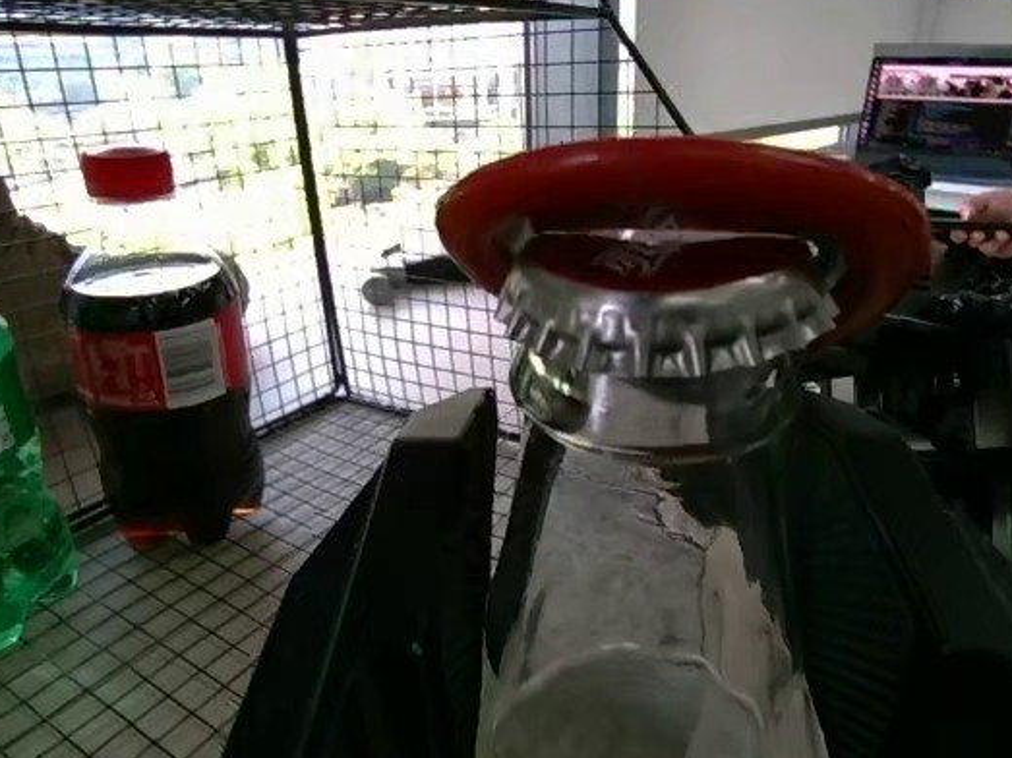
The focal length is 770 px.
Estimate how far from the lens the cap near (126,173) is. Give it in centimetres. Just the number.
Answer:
26.8
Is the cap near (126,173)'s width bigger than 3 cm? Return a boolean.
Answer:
false
